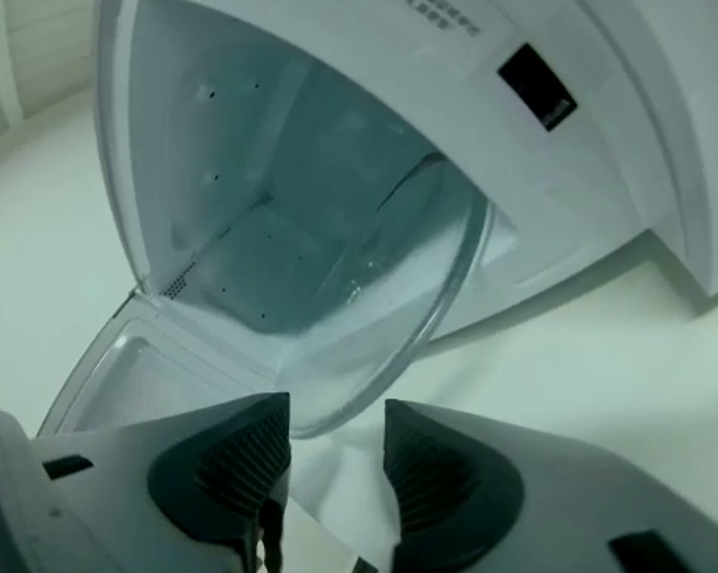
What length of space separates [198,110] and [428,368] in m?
0.267

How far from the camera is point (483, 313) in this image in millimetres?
112

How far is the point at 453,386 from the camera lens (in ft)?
0.456

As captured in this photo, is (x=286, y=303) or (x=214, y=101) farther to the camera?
(x=286, y=303)

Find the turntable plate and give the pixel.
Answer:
[395,327]

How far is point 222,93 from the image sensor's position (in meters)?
0.155

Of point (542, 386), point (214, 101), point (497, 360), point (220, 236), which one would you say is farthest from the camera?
point (220, 236)

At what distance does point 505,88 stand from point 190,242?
325 millimetres

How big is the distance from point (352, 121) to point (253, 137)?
136mm

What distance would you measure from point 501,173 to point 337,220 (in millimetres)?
383

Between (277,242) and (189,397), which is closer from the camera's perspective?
(189,397)

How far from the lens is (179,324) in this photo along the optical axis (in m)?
0.241

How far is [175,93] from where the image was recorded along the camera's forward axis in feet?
0.315

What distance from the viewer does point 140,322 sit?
21.5cm

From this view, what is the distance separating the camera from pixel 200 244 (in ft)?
0.925

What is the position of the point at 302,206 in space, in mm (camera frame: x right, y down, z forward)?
(-104, -148, 418)

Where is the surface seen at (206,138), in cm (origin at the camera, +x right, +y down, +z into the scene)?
(-14.3, -14.1, 17.8)

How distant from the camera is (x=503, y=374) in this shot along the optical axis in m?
0.116
